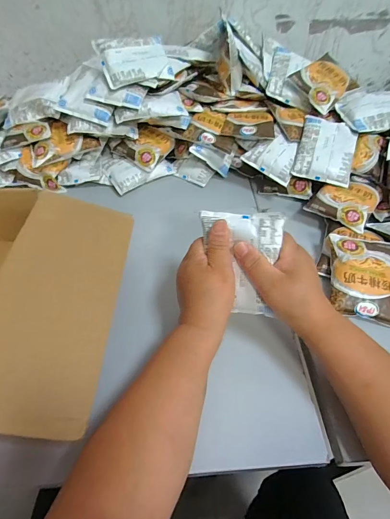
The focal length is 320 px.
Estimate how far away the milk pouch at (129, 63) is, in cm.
55.2
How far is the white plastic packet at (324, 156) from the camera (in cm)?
56.1
